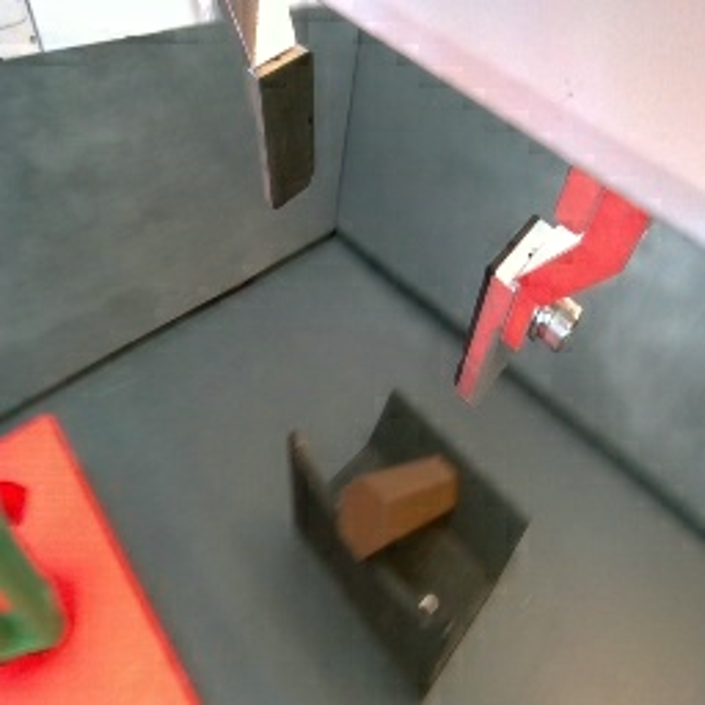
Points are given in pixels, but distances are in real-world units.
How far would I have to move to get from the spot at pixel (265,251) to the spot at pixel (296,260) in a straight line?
0.041 metres

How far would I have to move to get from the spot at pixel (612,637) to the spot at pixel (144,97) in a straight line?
0.513 metres

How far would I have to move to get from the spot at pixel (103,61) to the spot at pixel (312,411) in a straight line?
0.317 metres

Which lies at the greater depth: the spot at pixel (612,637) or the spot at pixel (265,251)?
The spot at pixel (265,251)

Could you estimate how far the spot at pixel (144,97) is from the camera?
0.419 metres

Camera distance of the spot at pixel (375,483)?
0.231 metres

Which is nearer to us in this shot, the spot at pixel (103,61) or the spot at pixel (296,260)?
The spot at pixel (103,61)

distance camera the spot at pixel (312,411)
0.373 metres

